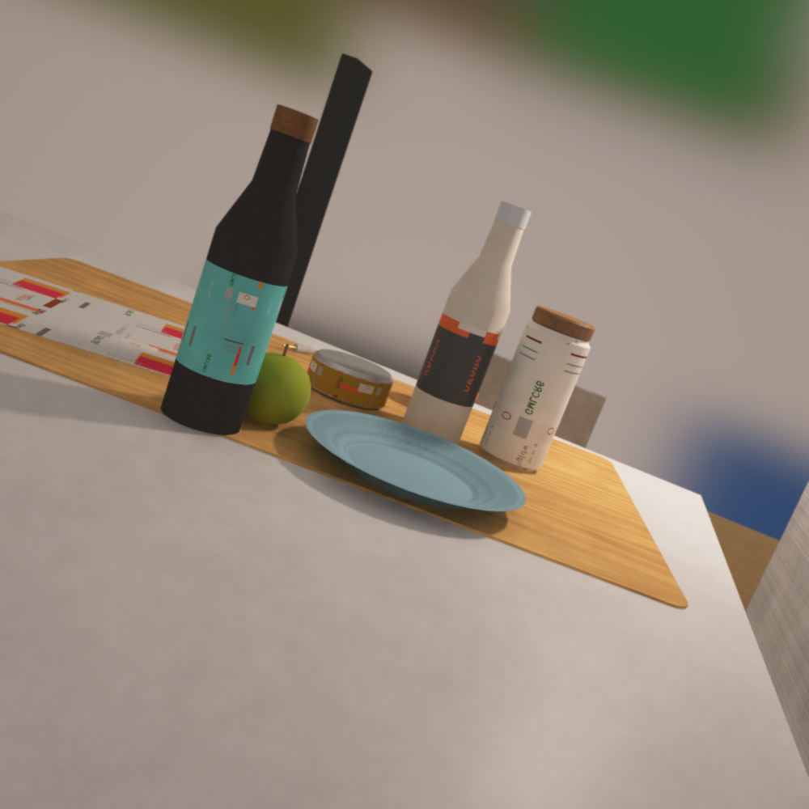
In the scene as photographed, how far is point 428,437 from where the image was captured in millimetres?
773

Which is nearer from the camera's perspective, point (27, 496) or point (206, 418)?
point (27, 496)

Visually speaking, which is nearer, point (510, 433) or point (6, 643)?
point (6, 643)

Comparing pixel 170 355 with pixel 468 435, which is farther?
pixel 468 435

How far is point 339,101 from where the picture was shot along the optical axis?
3.705 metres

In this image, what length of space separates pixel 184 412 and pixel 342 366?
244mm

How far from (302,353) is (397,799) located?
72.7 centimetres

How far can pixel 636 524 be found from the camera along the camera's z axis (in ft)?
2.638

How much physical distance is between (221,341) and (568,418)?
3.588 metres

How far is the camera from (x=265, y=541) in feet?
1.609

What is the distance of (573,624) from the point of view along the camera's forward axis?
0.534 meters

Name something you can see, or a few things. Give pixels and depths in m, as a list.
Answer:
- bottle (241, 287): 0.600 m
- can (349, 379): 0.836 m

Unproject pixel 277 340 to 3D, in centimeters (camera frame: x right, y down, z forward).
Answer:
(-14.9, -7.5, 102.8)

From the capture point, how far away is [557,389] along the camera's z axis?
820 millimetres

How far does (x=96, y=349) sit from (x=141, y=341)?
0.077 metres

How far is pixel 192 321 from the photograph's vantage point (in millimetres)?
616

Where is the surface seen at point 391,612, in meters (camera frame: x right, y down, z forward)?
(-0.007, 0.110, 0.461)

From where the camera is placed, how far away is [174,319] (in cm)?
93.9
